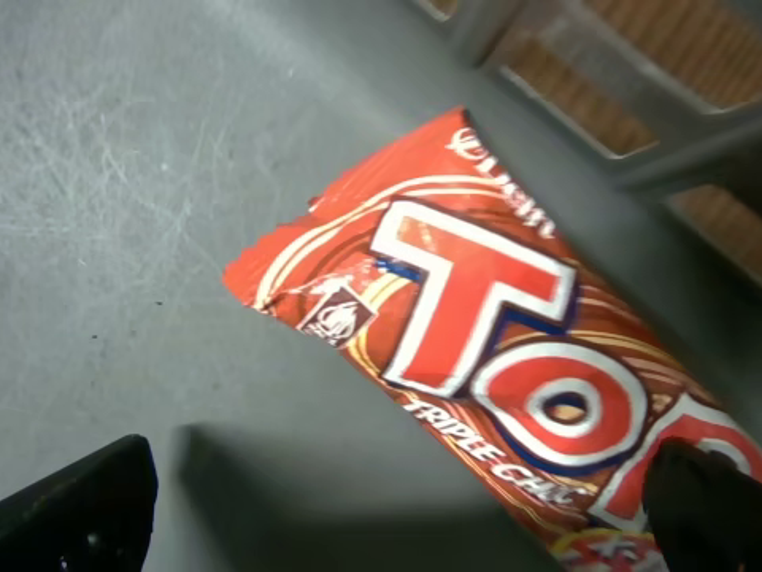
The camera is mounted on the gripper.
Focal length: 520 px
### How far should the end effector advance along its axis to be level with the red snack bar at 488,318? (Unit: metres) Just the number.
0.010

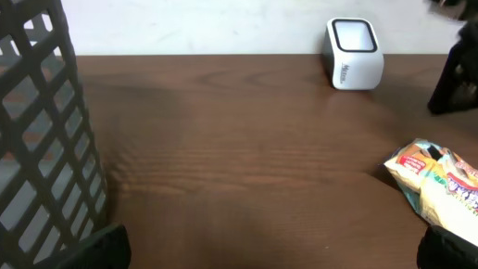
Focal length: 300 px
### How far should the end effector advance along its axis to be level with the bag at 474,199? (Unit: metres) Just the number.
0.186

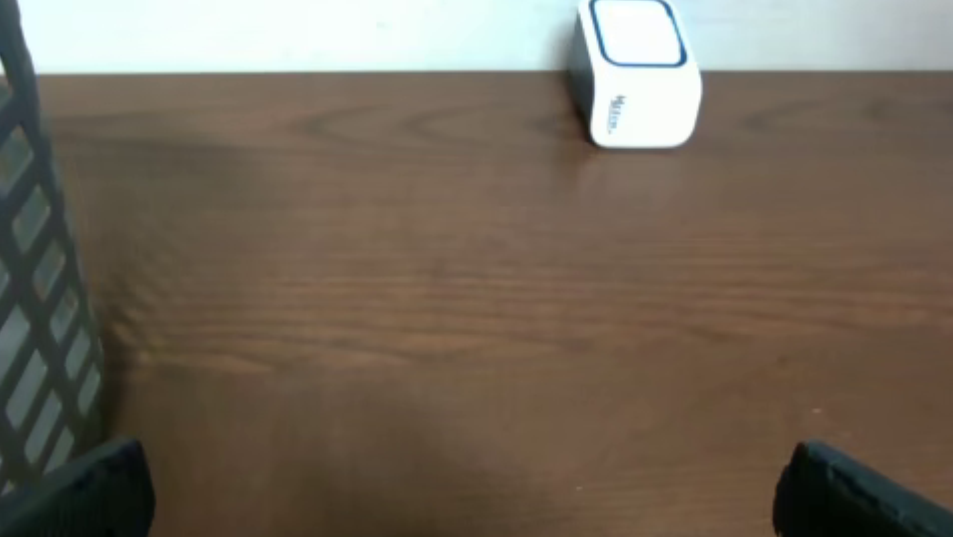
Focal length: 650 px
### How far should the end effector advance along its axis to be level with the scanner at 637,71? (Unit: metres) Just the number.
0.427

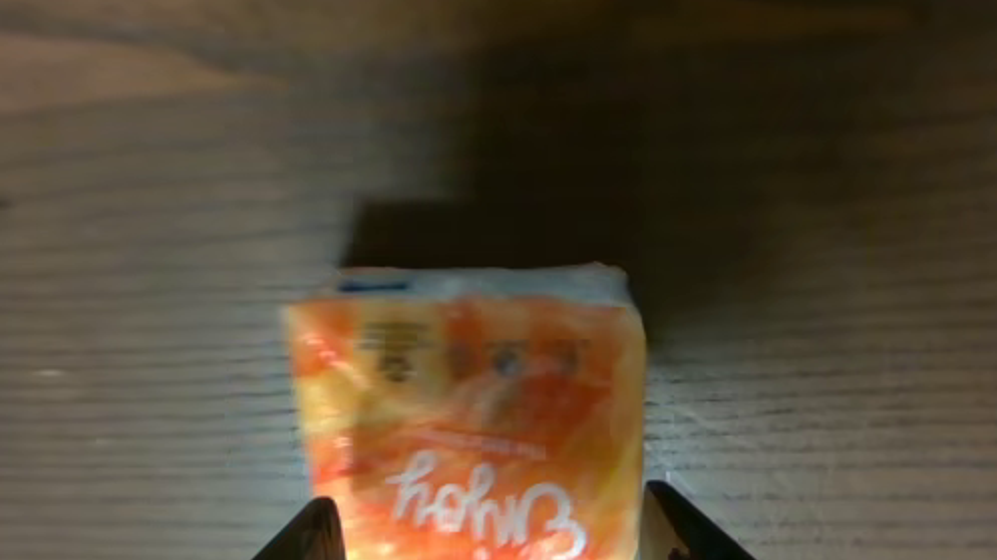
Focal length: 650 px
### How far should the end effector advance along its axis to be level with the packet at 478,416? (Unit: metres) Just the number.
0.007

